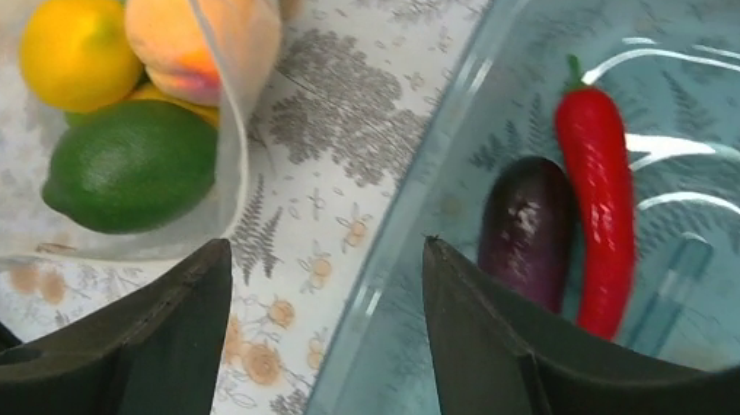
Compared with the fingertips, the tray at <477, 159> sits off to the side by three inches right.
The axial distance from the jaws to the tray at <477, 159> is six inches.
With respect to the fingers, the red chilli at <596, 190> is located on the right.
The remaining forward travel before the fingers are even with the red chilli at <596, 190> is four inches.
